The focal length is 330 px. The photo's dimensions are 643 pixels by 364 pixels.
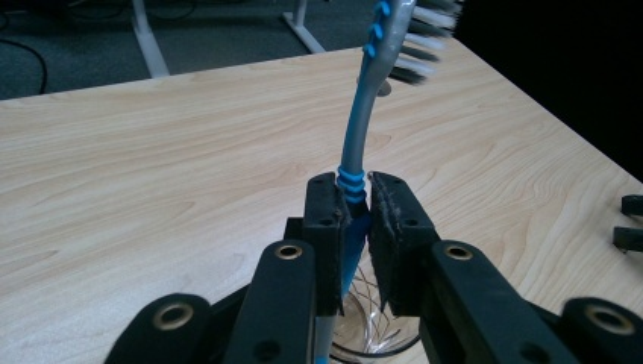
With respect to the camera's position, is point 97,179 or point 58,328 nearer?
point 58,328

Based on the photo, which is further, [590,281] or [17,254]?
[590,281]

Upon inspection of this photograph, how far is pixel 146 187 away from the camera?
0.921ft

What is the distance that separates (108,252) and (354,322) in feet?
0.62

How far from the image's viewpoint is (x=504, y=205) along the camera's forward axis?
35.6 cm

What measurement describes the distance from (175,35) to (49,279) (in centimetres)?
165.3

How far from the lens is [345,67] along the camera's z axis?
458mm

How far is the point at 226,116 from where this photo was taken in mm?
352

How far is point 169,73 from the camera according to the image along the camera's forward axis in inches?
53.31

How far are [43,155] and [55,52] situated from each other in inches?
56.80

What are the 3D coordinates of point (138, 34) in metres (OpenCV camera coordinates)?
(-0.800, -0.648, 1.427)

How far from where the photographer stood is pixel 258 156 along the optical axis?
328 mm

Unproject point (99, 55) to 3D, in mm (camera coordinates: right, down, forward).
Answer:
(-939, -536, 1377)

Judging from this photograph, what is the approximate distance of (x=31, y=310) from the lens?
210 mm

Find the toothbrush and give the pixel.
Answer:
(354, 143)

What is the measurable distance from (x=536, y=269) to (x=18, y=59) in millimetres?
1759

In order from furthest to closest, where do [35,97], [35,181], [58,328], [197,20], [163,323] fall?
[197,20] → [35,97] → [35,181] → [58,328] → [163,323]

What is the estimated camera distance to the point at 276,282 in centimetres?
6.2
